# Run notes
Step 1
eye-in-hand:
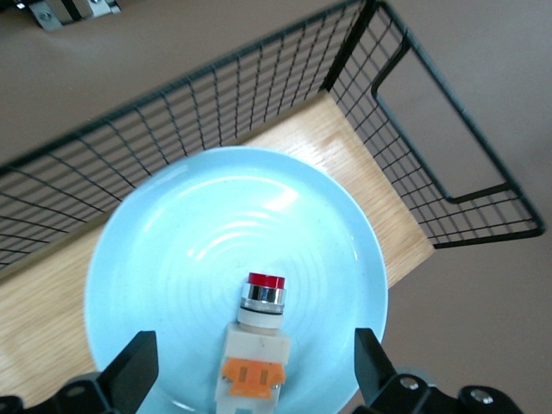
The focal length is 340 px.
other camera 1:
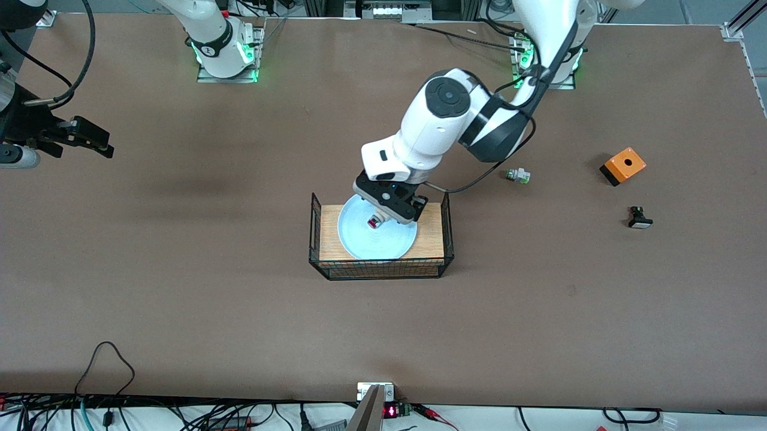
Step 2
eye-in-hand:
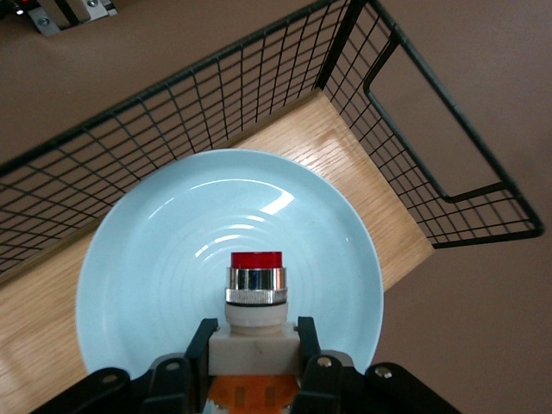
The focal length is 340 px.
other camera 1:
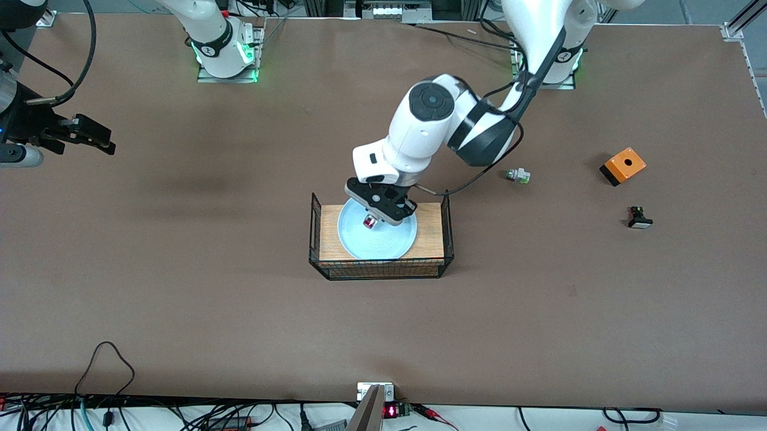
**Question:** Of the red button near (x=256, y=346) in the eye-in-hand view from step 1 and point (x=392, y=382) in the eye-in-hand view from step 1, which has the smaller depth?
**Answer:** Point (x=392, y=382) in the eye-in-hand view from step 1

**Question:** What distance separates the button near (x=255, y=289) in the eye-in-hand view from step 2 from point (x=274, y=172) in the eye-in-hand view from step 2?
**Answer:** About 12.8 centimetres

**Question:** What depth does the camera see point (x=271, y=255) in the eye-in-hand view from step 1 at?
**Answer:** About 24.7 centimetres

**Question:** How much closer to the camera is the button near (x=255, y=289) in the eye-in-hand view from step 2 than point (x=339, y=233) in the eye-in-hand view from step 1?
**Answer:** 9.6 centimetres

